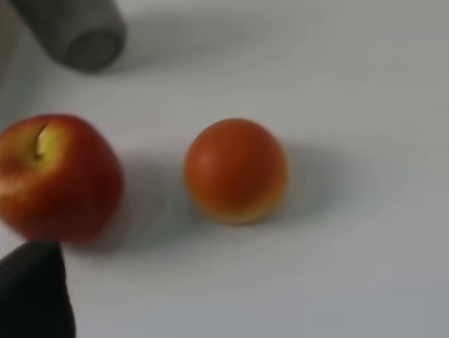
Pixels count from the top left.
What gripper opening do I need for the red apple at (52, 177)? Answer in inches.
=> That'd be about 3.3 inches.
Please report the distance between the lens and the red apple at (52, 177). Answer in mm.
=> It's about 384 millimeters away.
